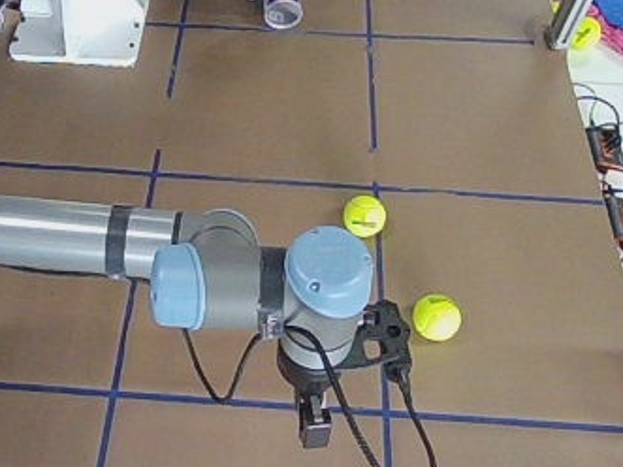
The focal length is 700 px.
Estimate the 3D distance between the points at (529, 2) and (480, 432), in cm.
97.5
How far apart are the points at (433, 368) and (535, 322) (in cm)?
18.5
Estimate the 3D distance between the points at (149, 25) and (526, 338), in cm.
95.0
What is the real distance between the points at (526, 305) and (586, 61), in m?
0.741
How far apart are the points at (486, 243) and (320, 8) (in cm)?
64.5
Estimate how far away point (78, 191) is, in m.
1.231
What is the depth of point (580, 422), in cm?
99.9
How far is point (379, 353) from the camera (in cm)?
70.4
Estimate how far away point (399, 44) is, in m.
1.451
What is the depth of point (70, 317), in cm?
109.1
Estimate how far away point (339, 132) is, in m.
1.310
